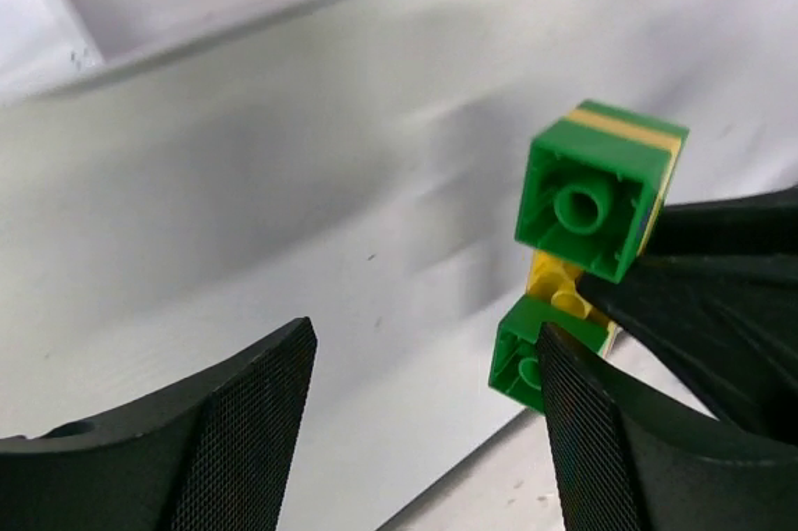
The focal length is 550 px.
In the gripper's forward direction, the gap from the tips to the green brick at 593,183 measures 1.8 cm.
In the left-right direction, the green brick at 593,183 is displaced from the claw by 4.2 cm right.
